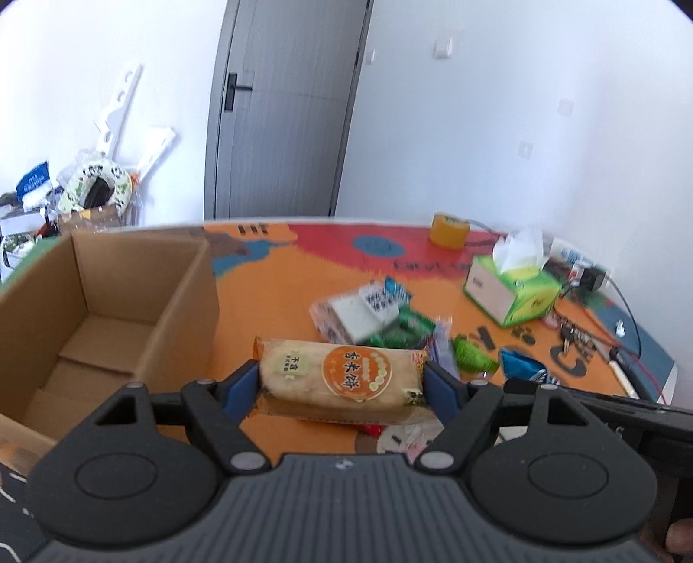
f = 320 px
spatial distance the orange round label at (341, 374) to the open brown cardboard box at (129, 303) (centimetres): 24
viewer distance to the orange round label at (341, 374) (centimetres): 13
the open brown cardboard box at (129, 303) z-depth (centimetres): 26
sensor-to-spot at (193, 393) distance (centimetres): 9
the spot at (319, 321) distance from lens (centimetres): 32
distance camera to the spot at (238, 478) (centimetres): 5
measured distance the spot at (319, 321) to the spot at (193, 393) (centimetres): 23
